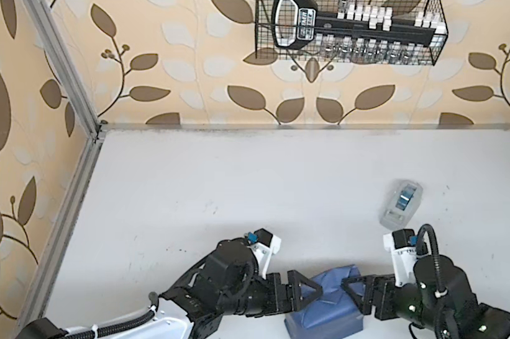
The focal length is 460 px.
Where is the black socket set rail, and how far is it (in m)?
(353, 29), 0.855 m
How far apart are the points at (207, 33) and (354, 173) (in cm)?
48.0
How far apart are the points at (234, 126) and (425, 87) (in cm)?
50.6
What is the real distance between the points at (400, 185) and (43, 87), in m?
0.849
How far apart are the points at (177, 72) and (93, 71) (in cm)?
20.7
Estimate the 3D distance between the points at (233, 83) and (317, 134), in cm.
25.9
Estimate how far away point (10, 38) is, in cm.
92.3
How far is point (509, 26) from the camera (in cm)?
102.6
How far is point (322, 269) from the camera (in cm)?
82.3
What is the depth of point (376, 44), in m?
0.890
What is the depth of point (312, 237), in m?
1.032
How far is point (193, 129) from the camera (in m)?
1.225
